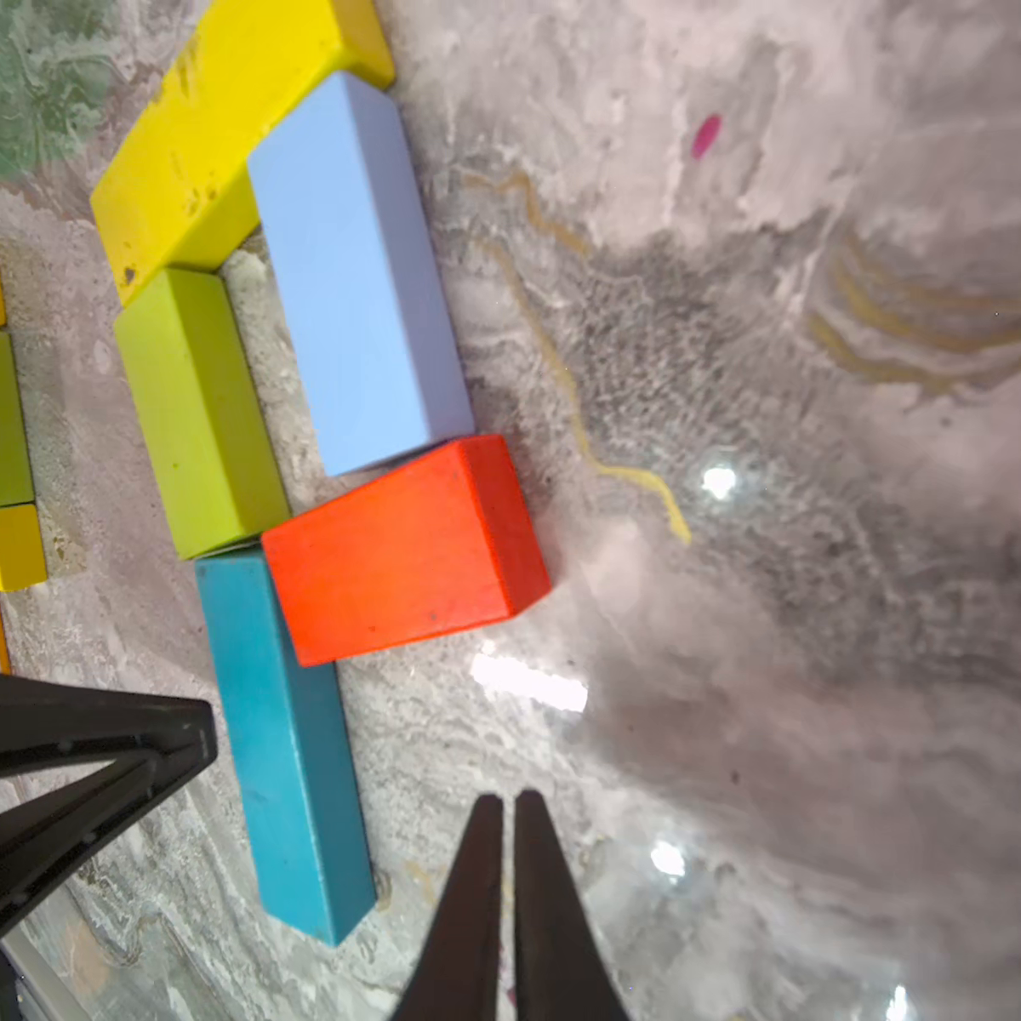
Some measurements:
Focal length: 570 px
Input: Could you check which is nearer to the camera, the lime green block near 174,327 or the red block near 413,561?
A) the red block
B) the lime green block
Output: A
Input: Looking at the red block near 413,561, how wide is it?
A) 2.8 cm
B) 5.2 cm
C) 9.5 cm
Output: A
